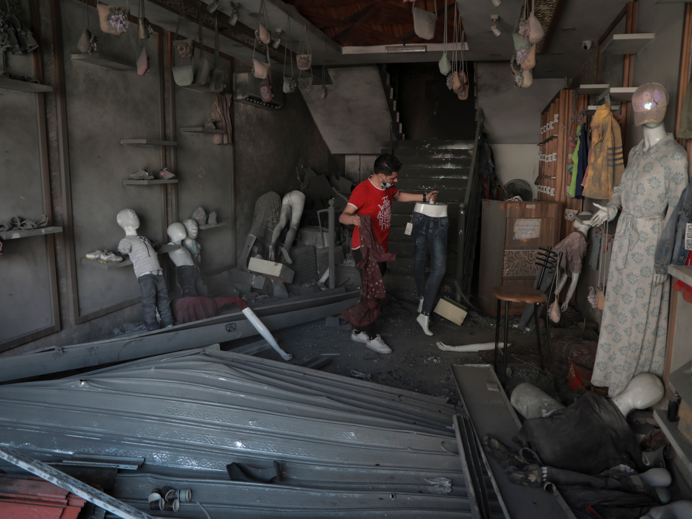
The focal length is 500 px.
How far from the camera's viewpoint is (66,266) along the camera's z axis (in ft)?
13.7

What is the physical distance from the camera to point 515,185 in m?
8.43

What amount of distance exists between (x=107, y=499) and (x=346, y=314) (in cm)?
262

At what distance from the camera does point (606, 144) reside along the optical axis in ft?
11.9

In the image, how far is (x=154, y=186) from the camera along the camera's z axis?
5173 mm

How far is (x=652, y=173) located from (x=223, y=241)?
16.4ft

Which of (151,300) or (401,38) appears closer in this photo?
(151,300)

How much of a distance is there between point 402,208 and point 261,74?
11.0 feet

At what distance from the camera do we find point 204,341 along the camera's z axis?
165 inches

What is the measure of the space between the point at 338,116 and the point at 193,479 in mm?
7448

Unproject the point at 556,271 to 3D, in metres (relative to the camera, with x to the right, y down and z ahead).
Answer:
(1.59, 0.09, 3.71)

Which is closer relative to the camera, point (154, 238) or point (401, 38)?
point (154, 238)

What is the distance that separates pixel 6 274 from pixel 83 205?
0.87 metres

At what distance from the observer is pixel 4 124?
3.63 metres

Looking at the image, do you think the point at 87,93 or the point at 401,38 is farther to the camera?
the point at 401,38

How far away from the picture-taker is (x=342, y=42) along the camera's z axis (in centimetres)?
658

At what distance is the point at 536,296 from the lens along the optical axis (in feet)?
11.5

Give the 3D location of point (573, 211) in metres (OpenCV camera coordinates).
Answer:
(2.13, -0.45, 4.61)

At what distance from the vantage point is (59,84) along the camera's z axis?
400 cm

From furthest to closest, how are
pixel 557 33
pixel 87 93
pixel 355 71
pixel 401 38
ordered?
pixel 355 71, pixel 401 38, pixel 557 33, pixel 87 93

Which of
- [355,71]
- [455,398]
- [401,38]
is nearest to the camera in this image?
[455,398]

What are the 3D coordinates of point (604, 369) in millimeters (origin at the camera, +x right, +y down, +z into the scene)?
(1636, 697, 3118)

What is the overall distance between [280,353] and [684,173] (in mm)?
3088
